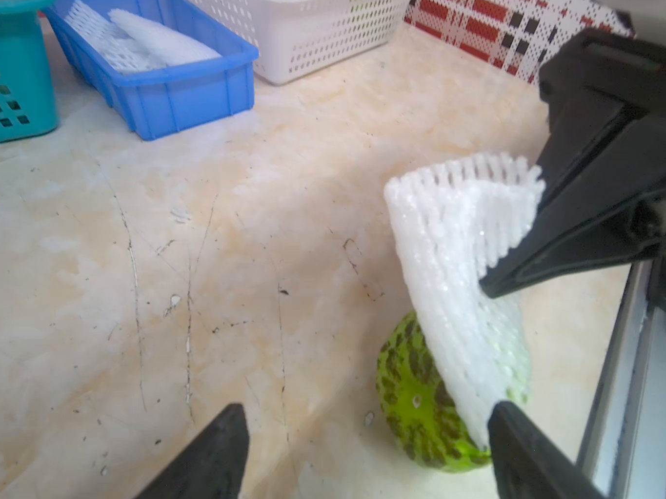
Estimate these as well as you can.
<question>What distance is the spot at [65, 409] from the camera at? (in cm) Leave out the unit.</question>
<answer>18.8</answer>
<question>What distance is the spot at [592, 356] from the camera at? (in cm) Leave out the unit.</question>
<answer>22.9</answer>
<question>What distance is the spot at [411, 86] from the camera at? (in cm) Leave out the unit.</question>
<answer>46.0</answer>
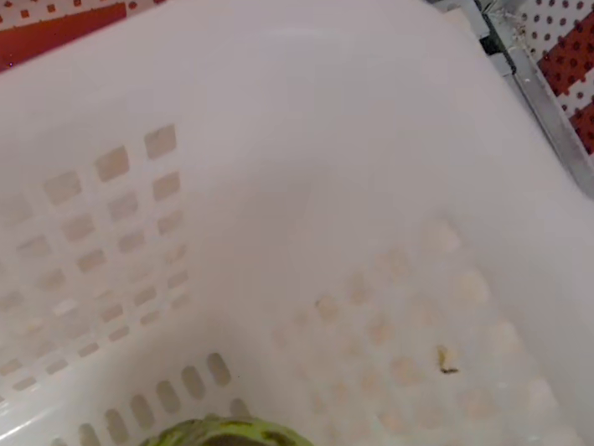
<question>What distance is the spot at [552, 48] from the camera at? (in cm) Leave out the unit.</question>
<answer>31.3</answer>
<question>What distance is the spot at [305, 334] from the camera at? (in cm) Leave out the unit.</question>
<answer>15.8</answer>
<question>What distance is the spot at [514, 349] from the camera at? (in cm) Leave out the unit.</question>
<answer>11.2</answer>
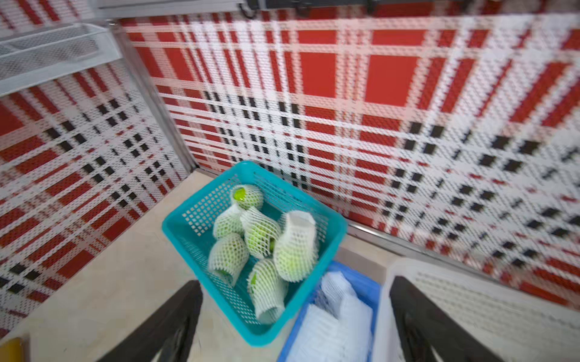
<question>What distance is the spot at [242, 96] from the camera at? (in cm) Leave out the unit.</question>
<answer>47.1</answer>
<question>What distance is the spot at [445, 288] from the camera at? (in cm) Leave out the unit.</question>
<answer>34.6</answer>
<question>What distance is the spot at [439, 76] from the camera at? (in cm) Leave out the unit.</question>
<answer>27.9</answer>
